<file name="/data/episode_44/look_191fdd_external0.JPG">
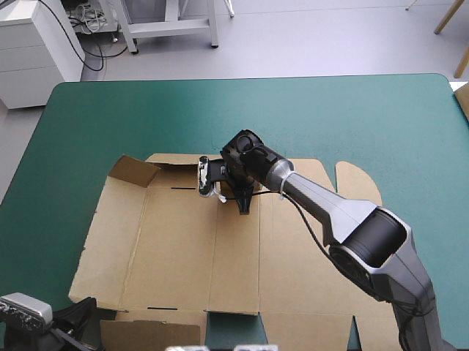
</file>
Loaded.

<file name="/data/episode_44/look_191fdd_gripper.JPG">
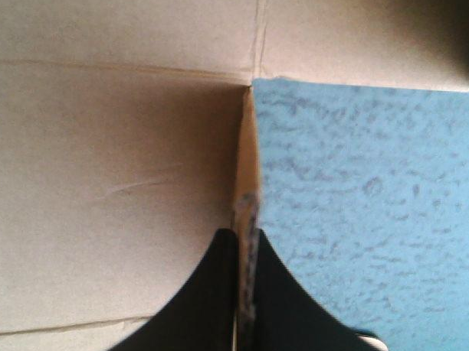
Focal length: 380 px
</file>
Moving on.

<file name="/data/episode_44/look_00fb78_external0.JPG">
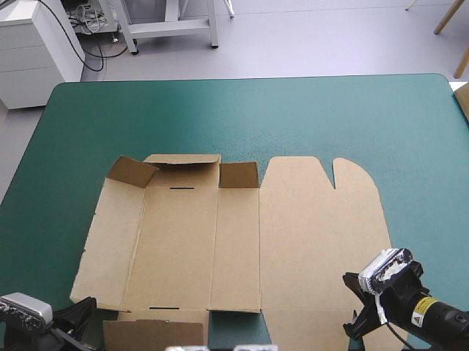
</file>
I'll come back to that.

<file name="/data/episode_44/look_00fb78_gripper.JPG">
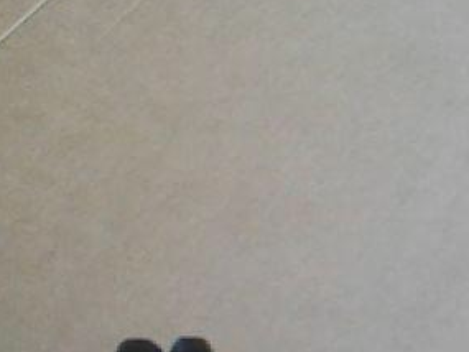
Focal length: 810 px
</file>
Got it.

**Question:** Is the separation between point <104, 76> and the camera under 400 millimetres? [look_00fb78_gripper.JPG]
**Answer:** Yes

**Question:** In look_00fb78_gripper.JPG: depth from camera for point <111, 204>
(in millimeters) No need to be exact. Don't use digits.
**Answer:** Two hundred sixty millimetres

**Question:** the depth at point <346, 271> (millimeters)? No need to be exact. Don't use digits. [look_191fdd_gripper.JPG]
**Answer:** One hundred eighty-six millimetres

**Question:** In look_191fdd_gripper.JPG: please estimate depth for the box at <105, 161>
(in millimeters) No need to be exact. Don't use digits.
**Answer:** One hundred thirty millimetres

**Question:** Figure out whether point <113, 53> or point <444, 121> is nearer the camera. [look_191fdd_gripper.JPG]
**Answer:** Point <113, 53>

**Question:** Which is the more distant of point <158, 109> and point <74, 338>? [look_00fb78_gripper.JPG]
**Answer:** Point <158, 109>

